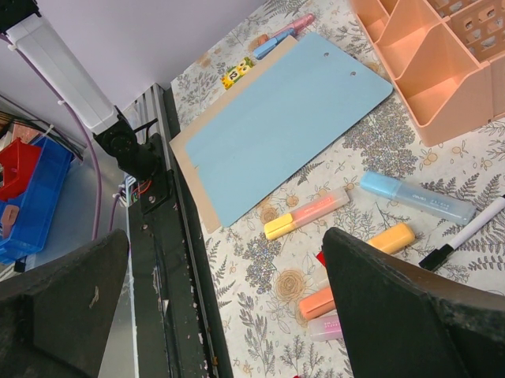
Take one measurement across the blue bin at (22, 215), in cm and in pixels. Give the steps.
Real size ≈ 34.6 cm
Opposite edges: (4, 263), (52, 141)
Size in pixels = √((52 − 4)² + (263 − 141)²) = 131 px
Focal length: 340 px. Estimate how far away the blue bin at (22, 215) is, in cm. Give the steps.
Distance from the camera = focal length × real size ÷ size in pixels = 340 × 34.6 ÷ 131 = 89.8 cm
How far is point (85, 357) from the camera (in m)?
0.104
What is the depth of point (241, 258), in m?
0.482
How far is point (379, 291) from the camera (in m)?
0.094
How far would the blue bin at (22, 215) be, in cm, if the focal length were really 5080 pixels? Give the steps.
Distance from the camera = focal length × real size ÷ size in pixels = 5080 × 34.6 ÷ 131 = 1341.7 cm
